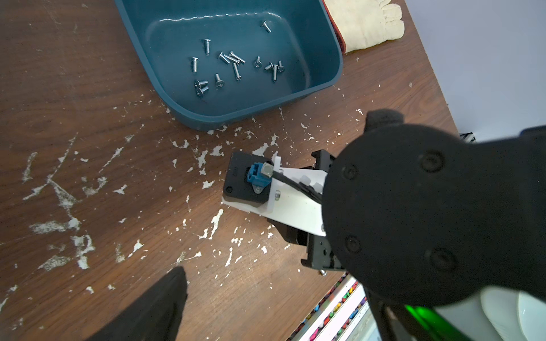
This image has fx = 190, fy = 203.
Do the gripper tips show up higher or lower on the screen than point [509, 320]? higher
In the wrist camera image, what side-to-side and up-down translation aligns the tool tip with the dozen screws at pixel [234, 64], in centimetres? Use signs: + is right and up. (-5.6, 8.9)
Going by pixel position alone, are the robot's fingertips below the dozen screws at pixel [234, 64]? yes
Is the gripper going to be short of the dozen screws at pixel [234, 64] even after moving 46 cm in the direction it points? no
